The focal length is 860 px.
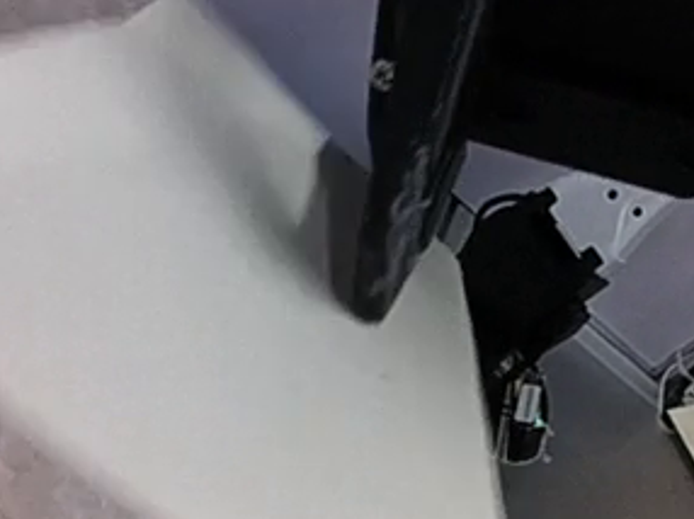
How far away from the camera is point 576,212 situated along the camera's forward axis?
19.60 inches

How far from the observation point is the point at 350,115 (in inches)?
30.10

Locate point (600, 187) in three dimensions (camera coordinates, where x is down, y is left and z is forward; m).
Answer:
(-0.042, -0.149, 0.489)

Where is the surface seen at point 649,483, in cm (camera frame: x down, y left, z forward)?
(19.3, -24.9, 67.7)

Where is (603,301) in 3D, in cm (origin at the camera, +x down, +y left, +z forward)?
(4.2, -24.1, 78.8)

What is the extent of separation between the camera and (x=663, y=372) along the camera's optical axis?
2.605 ft

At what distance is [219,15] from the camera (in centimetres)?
75.2

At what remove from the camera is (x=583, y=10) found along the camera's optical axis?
0.152 m

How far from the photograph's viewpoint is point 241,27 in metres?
0.752

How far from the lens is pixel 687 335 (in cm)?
77.7

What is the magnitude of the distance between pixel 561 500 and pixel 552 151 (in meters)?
0.481

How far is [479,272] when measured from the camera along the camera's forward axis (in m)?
0.532

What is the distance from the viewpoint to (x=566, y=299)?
0.513 m
